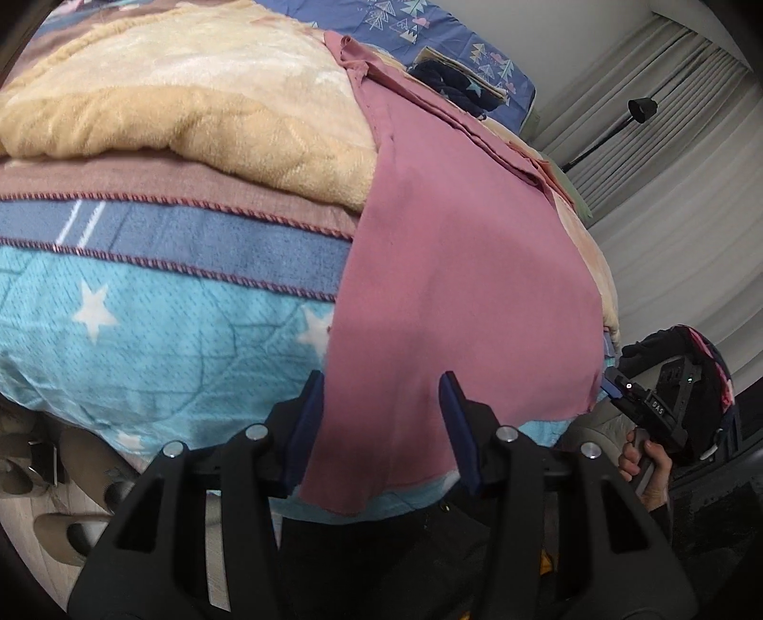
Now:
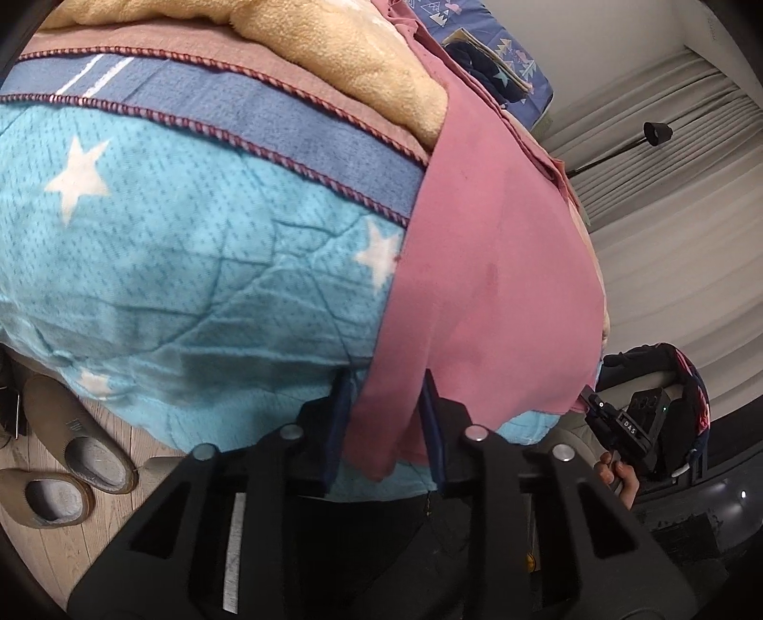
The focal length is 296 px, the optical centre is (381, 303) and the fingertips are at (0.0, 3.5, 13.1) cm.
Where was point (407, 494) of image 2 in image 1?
[394, 511]
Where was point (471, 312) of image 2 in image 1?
[416, 359]
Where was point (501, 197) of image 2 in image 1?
[436, 248]
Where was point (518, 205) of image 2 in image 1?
[462, 248]
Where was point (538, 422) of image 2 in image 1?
[543, 430]
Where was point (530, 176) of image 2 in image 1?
[482, 208]
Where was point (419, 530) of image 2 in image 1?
[416, 543]
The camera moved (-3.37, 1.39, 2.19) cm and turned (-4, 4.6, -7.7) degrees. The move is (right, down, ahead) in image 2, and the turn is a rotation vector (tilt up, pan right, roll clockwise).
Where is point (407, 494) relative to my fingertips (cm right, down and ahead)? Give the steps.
Match in image 1: (394, 511)
Lens distortion: too large to triangulate
Depth ≈ 13.2 cm
Right of the camera ≈ 1.4 cm
Down from the camera ≈ 10.2 cm
Offset = (right, down, depth) − fingertips = (1.4, 10.2, 13.2) − (0.0, 3.5, 13.1) = (1.4, 6.7, 0.1) cm
Would closing now pinch that exact spot? no
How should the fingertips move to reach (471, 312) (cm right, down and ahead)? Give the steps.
Match in image 1: (416, 359)
Lens distortion: small
Without the rotation = (416, 359) rotated by (4, -4.6, 7.7) degrees = (386, 340)
Parallax in x = 386 − 471 = -85 px
Pixels from centre = 386 − 381 = 5 px
Depth = (focal length × move right − pixels from centre × move ahead) / parallax = (296 × (-3.37) − 5 × 2.19) / (-85) = (-997.52 − 10.95) / (-85) = -1008.47 / (-85) = 11.9 cm
Right of the camera = (x − centre x) × depth / focal length = (471 − 381) × 11.9 / 296 = 3.6 cm
Down from the camera = (y − centre y) × depth / focal length = (312 − 303) × 11.9 / 296 = 0.4 cm
Offset = (right, down, depth) − fingertips = (3.6, 0.4, 11.9) − (0.0, 3.5, 13.1) = (3.6, -3.1, -1.2) cm
Would closing now pinch that exact spot? no
